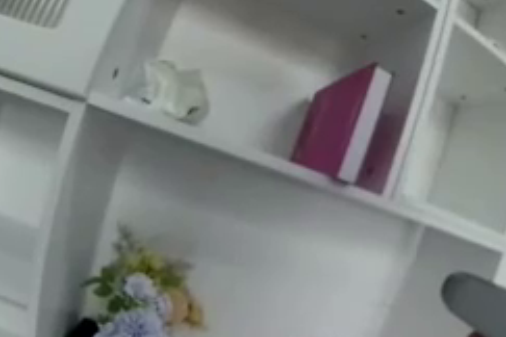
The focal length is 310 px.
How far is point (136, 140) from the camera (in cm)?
54.5
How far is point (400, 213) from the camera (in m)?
0.439
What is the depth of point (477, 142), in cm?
64.7
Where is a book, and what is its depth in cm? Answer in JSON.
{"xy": [346, 123], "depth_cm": 41.2}
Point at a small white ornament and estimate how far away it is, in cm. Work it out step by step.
Position in the image: (169, 88)
Opposite edges: (143, 82), (209, 102)
Span in pixels = √((209 − 143)² + (102 − 82)²) = 69 px
Real span ≈ 10.3 cm
Depth = focal length × real span ÷ span in pixels = 310 × 10.3 ÷ 69 = 46.3 cm
